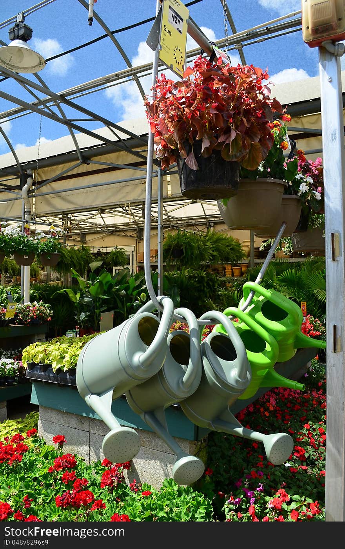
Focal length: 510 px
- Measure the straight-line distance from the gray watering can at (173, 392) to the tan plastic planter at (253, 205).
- approximately 78 cm
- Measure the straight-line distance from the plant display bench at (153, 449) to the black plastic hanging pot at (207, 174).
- approximately 145 cm
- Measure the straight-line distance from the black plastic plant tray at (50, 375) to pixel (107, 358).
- approximately 142 cm
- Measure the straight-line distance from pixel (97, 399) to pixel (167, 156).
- approximately 87 cm
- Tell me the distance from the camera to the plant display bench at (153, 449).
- approximately 252 cm
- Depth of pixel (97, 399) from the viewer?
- approximately 154 cm
